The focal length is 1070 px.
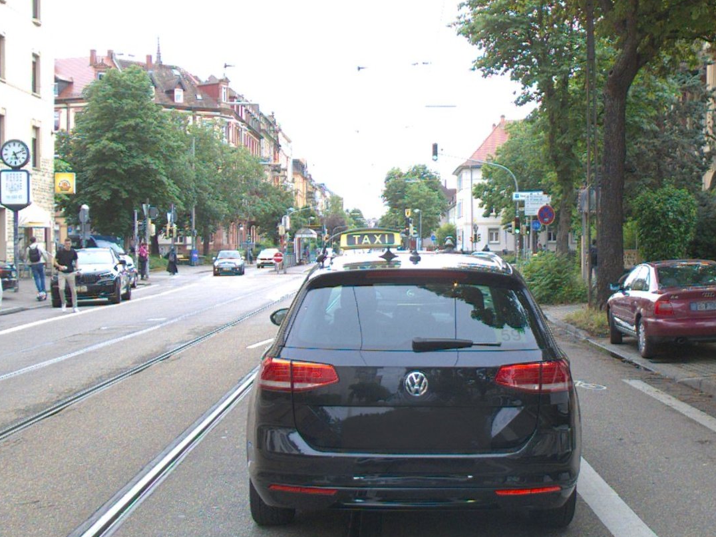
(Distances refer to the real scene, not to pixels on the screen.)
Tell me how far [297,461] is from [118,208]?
7485cm

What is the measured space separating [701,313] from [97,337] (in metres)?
10.5

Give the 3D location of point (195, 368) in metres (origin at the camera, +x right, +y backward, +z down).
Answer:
(-2.07, -13.86, 1.22)

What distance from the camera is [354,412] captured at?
16.5 feet

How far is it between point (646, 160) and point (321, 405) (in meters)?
33.6

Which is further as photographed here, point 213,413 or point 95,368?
point 95,368

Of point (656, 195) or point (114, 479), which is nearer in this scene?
point (114, 479)

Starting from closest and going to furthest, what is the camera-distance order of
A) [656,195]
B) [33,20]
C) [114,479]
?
[114,479], [656,195], [33,20]

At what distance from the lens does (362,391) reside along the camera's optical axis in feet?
16.6

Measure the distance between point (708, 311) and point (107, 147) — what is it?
60.3 meters

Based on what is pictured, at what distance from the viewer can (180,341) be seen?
18195mm

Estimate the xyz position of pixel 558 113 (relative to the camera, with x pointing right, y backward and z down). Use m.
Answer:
(6.11, -32.38, -4.51)

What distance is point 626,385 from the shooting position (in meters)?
12.7

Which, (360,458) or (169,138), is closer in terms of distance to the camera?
(360,458)

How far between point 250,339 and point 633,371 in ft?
22.4

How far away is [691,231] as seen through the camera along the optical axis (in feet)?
110

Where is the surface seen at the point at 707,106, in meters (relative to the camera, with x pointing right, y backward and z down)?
(13.95, -42.13, -6.17)

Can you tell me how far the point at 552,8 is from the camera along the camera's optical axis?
974 inches

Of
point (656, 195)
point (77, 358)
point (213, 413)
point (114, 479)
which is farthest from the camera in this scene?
point (656, 195)

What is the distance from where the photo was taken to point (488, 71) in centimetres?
3464

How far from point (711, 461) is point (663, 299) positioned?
7.96m

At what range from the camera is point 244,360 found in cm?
1493

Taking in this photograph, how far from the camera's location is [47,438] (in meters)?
8.94
